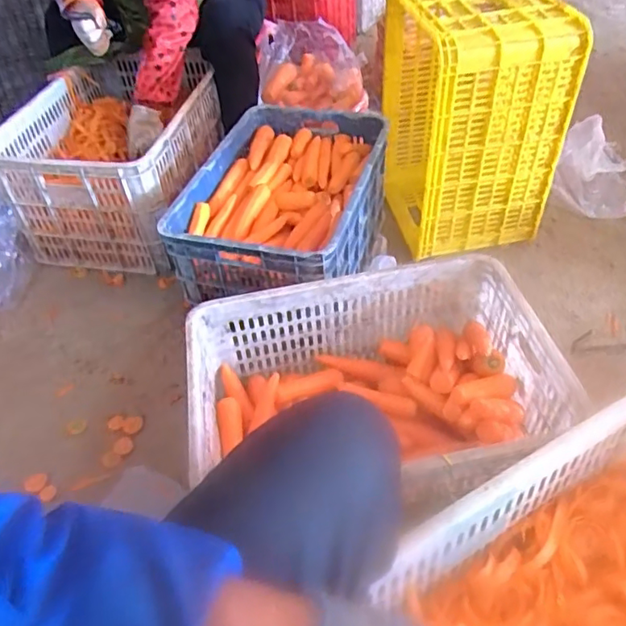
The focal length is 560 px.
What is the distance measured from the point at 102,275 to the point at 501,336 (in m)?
0.983

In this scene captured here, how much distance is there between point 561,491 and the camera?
29.15 inches

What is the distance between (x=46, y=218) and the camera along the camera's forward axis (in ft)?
4.427

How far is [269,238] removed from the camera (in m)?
1.213

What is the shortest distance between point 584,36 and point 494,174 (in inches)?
11.88

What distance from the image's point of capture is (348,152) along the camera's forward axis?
1334mm

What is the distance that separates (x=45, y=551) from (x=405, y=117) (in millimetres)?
1357

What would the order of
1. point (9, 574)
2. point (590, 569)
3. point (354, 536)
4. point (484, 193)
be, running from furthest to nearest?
1. point (484, 193)
2. point (590, 569)
3. point (354, 536)
4. point (9, 574)

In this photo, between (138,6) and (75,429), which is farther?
(138,6)

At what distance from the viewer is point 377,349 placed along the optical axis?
39.95 inches

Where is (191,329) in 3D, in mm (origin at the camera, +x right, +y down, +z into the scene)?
(-190, 26, 877)

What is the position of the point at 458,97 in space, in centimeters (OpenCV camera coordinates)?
(27.5, -41.0, 105.1)

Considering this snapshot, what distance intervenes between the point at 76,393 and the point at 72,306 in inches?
10.77

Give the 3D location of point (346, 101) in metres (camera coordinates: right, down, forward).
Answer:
(0.091, -0.584, 1.521)

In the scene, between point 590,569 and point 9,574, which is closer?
point 9,574

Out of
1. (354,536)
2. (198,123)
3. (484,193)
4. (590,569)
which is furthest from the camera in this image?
(198,123)

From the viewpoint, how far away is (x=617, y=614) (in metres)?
0.648

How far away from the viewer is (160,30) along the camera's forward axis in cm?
134.7

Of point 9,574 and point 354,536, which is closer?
point 9,574

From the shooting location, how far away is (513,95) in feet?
3.531

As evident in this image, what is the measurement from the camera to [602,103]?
1733 mm

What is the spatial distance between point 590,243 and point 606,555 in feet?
3.067

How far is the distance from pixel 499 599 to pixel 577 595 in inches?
3.49
